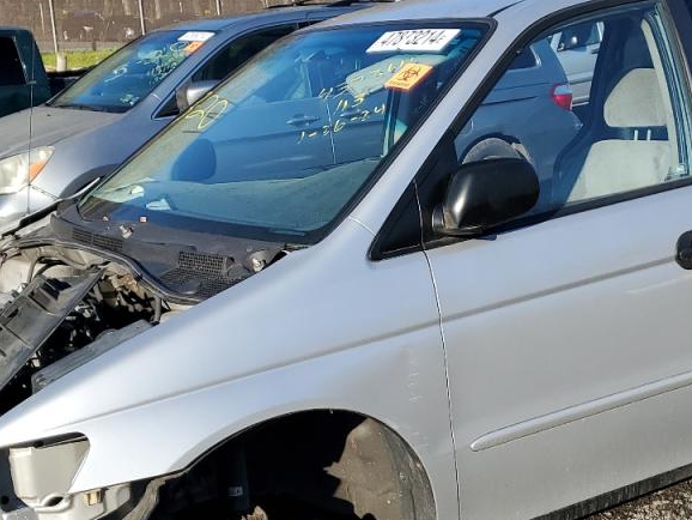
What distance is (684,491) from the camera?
4676 mm

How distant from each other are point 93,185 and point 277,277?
5.11 ft

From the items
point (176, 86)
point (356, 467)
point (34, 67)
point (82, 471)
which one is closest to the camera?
point (82, 471)

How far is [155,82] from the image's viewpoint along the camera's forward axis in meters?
9.97

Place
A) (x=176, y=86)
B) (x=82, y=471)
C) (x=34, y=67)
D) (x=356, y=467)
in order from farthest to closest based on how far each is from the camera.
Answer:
(x=34, y=67)
(x=176, y=86)
(x=356, y=467)
(x=82, y=471)

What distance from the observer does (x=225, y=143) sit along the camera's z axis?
4.43 meters

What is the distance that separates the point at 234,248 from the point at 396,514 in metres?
0.91

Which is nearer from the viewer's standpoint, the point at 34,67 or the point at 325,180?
the point at 325,180

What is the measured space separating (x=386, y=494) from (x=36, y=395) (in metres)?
1.09

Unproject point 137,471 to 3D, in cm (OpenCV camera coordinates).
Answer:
(-51, 52, 311)

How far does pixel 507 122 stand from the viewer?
3.82 meters

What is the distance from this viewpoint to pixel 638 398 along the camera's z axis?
12.8 ft

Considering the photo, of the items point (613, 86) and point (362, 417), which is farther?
point (613, 86)

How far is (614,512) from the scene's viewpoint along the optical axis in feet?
14.9

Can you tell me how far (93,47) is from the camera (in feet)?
141

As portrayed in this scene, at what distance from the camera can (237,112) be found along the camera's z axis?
4589 mm

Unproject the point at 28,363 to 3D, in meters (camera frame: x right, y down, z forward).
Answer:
(-0.83, 0.27, 3.36)

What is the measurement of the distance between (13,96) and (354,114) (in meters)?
9.74

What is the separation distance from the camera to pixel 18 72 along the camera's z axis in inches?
518

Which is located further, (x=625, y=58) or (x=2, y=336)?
(x=625, y=58)

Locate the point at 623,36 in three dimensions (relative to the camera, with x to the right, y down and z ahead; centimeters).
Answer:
(93, -75, 417)

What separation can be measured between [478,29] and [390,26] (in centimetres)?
52

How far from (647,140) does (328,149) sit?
1034mm
